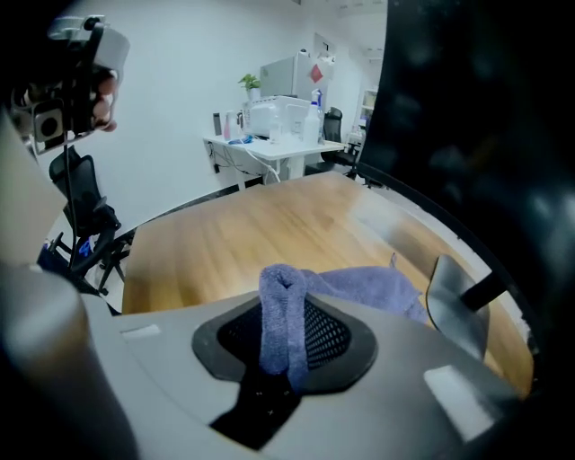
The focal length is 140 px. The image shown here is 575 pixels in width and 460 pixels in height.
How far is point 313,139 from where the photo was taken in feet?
2.067

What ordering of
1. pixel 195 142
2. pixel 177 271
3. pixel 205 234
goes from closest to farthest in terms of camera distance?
1. pixel 177 271
2. pixel 205 234
3. pixel 195 142

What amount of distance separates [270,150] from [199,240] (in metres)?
0.514

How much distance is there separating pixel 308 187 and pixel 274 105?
24.90 inches

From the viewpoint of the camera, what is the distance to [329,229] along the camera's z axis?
238 mm

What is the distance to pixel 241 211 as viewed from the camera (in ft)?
0.869

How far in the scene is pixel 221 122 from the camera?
42.56 inches

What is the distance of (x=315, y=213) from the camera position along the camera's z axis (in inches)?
10.65

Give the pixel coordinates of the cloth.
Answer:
[285,310]

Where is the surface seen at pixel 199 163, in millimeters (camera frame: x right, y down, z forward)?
(-916, -634, 1186)

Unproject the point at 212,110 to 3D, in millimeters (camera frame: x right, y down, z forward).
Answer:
(-741, -1116, 981)

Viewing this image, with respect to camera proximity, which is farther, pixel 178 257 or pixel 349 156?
pixel 349 156

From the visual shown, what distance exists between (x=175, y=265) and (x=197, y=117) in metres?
1.494

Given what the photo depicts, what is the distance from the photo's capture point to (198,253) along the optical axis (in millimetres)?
184

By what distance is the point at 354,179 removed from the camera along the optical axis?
1.335m

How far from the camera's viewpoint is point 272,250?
0.653ft

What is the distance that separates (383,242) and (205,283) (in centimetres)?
29.4

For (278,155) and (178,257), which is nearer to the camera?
(178,257)
